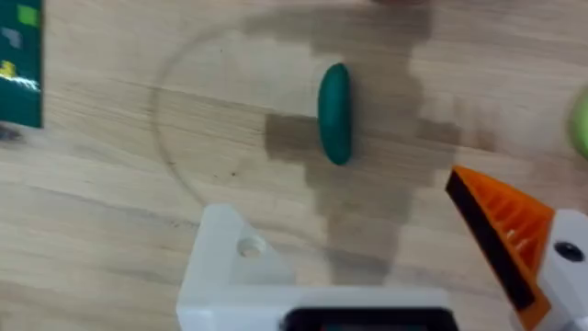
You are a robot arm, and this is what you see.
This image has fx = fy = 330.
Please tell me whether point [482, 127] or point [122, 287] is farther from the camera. Point [122, 287].
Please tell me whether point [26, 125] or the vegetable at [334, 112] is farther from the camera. Point [26, 125].
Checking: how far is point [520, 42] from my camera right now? 30.2 centimetres.
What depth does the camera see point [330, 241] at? 36.6 centimetres.
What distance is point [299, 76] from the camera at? 32.7 centimetres.
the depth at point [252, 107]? 33.8 centimetres.
